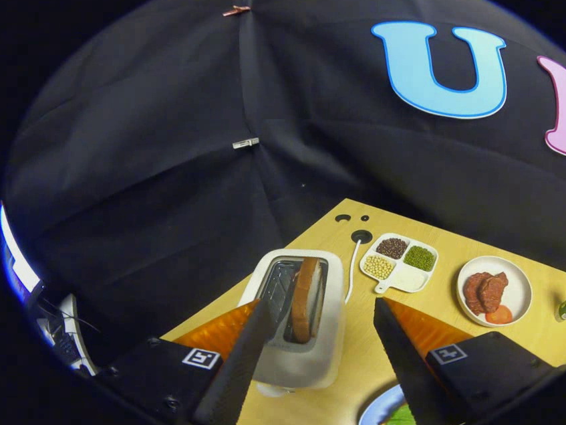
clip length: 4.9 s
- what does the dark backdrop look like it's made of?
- black fabric
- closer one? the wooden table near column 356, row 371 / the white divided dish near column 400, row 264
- the wooden table
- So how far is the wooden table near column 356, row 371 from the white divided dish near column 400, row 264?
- 274 millimeters
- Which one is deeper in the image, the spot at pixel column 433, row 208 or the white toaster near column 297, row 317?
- the spot at pixel column 433, row 208
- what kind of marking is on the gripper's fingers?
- each one has a square black and white marker on it, kind of like a small qr code.
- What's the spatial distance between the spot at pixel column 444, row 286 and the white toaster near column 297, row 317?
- 358 millimeters
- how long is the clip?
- 4.9 seconds
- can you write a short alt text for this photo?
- a two-fingered gripper reaches over a wooden table with a toaster and some dishes of food, against a black cloth backdrop.
